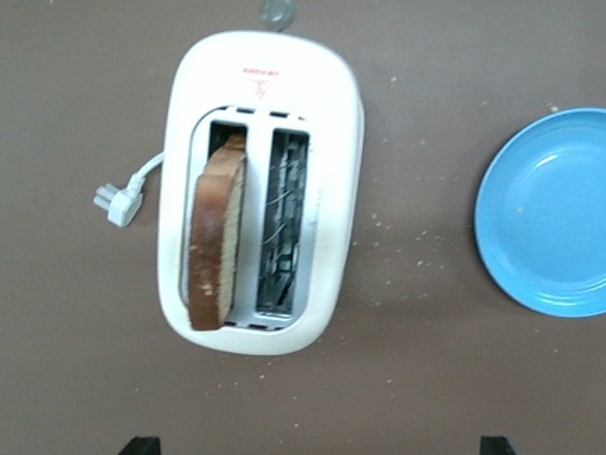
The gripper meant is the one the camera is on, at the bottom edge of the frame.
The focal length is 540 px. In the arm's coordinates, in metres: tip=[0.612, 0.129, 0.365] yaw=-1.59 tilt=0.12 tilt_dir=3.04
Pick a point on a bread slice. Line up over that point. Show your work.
Bread slice: at (220, 185)
Going straight down, the gripper lands at: (344, 270)
Gap right in the image ≈ -0.064 m
Gap up in the image ≈ 0.067 m
Image right, in the arm's axes = (cos(yaw), sin(yaw)) = (cos(-1.59), sin(-1.59)) = (-0.019, -1.000)
Image up, in the arm's axes = (-sin(yaw), cos(yaw)) = (1.000, -0.019)
Move = gap right · image right + gap up · image up = -0.064 · (-0.019, -1.000) + 0.067 · (1.000, -0.019) = (0.068, 0.063) m
New position = tip + move = (0.612, 0.129) + (0.068, 0.063) = (0.680, 0.192) m
Distance to move = √(0.068² + 0.063²) = 0.093 m
Already lined up (within 0.02 m)? 0.093 ≥ 0.02, so no
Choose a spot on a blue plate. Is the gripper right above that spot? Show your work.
Blue plate: at (581, 206)
Going straight down, the gripper lands at: (344, 270)
Gap right in the image ≈ 0.226 m
Gap up in the image ≈ 0.019 m
Image right, in the arm's axes = (cos(yaw), sin(yaw)) = (cos(-1.59), sin(-1.59)) = (-0.019, -1.000)
Image up, in the arm's axes = (-sin(yaw), cos(yaw)) = (1.000, -0.019)
Move = gap right · image right + gap up · image up = 0.226 · (-0.019, -1.000) + 0.019 · (1.000, -0.019) = (0.015, -0.226) m
New position = tip + move = (0.612, 0.129) + (0.015, -0.226) = (0.627, -0.097) m
Distance to move = √(0.015² + (-0.226)²) = 0.226 m
Lined up (within 0.02 m)? 0.226 ≥ 0.02, so no
